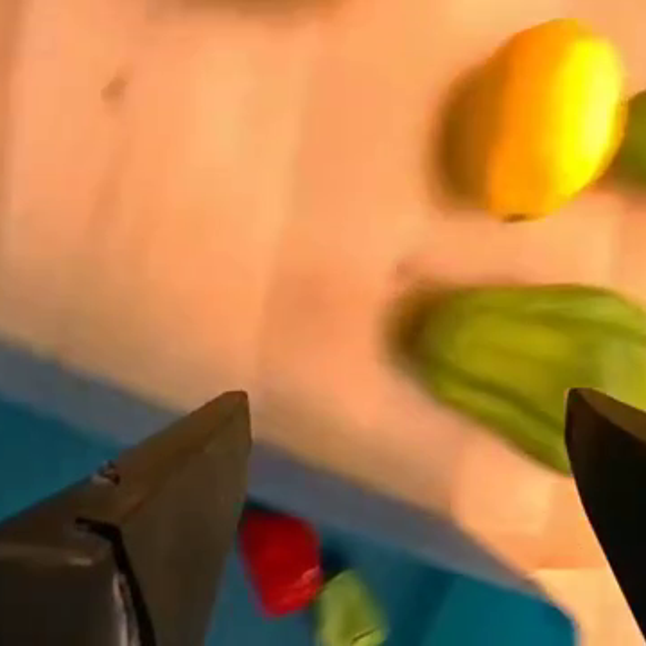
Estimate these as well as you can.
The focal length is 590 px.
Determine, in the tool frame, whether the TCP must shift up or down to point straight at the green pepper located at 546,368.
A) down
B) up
A) down
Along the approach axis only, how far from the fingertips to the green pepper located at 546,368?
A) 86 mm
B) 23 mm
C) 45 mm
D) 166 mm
A) 86 mm
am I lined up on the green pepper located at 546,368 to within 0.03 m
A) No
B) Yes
A) No
